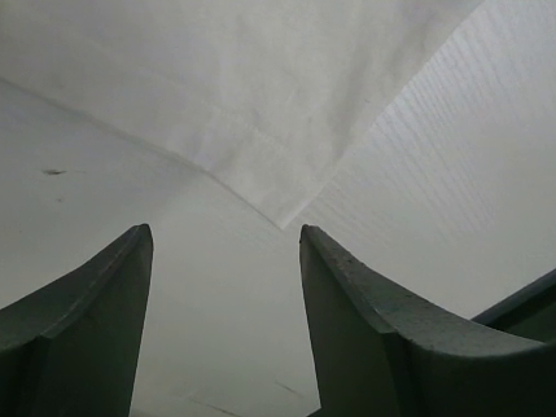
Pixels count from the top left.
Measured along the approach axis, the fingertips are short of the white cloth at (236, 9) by 2.6 inches.
